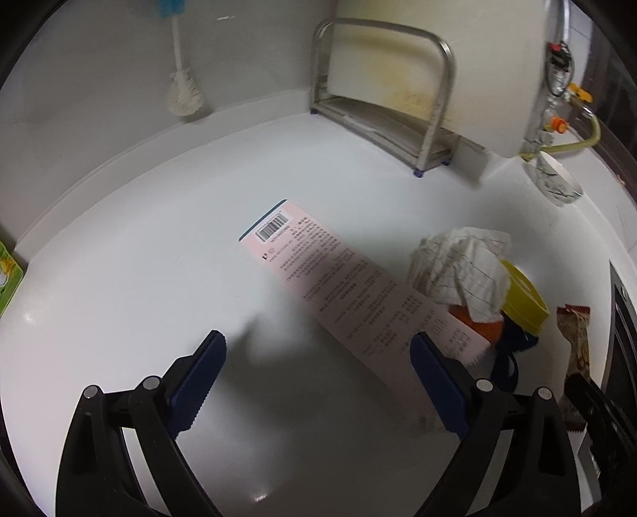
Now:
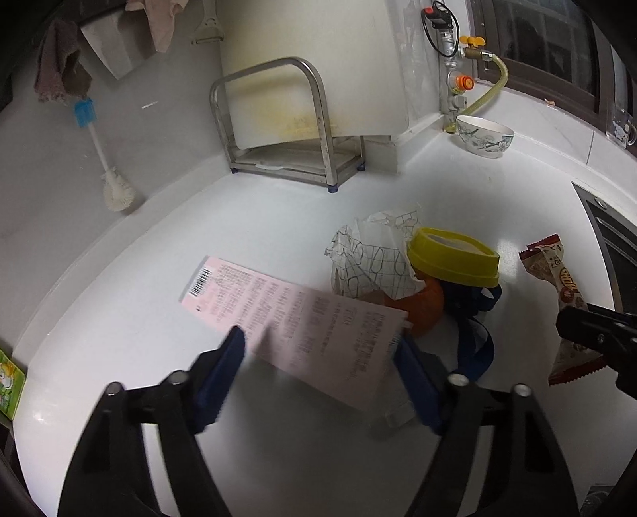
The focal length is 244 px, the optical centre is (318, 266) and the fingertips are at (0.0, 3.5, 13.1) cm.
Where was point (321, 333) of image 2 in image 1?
[406, 331]
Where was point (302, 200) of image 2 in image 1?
[387, 173]
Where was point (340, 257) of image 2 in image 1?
[437, 261]
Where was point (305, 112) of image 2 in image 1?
[422, 90]
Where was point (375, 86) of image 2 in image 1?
[505, 103]
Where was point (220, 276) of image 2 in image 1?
[299, 228]
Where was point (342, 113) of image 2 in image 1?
[462, 110]
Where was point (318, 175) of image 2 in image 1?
[409, 155]
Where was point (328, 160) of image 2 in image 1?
[429, 146]
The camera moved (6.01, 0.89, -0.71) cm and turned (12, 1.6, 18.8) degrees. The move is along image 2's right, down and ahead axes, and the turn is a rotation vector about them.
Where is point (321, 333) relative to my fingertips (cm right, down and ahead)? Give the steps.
Same point in image 1: (406, 331)
Lens distortion: small
With the camera's turn undone = (406, 331) rotated by (-12, -1.6, -18.8) degrees = (430, 354)
Shift in x = 430 − 321 = 109 px
Pixels from centre = 430 − 318 = 112 px
Depth = (focal length × move right − pixels from centre × move ahead) ÷ shift = (244 × 6.01 − 112 × (-0.71)) ÷ 109 = (1466.44 − (-79.52)) ÷ 109 = 1545.96 ÷ 109 = 14.2 cm
Right of the camera = (x − centre x) × depth ÷ focal length = (321 − 318) × 14.2 ÷ 244 = 0.2 cm
Down from the camera = (y − centre y) × depth ÷ focal length = (333 − 266) × 14.2 ÷ 244 = 3.9 cm
From the fingertips = (right, down, depth) − fingertips = (0.2, 3.9, 14.2) − (0.0, 3.5, 13.1) = (0.2, 0.4, 1.1) cm
If I closed now, would that point be between the fingertips? maybe
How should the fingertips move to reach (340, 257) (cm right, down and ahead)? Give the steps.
Same point in image 1: (437, 261)
Lens distortion: too large to triangulate
Estimated depth ≈ 15.3 cm
Right of the camera = (x − centre x) × depth ÷ focal length = (340 − 318) × 15.3 ÷ 244 = 1.4 cm
Down from the camera = (y − centre y) × depth ÷ focal length = (257 − 266) × 15.3 ÷ 244 = -0.6 cm
From the fingertips = (right, down, depth) − fingertips = (1.4, -0.6, 15.3) − (0.0, 3.5, 13.1) = (1.4, -4.1, 2.2) cm
If I closed now, would that point be between the fingertips? no
